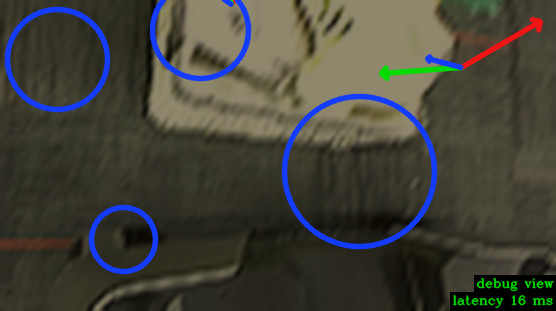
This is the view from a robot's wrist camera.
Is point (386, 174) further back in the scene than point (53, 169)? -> yes
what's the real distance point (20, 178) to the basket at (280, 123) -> 37.8 cm
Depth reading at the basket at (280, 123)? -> 60.5 cm
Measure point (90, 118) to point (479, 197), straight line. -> 83.1 cm
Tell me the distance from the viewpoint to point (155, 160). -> 64.3 cm
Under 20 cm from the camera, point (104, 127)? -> no
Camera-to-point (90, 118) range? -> 59.9 cm
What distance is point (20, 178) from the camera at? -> 55.0 cm
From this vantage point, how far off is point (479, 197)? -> 97.7 cm
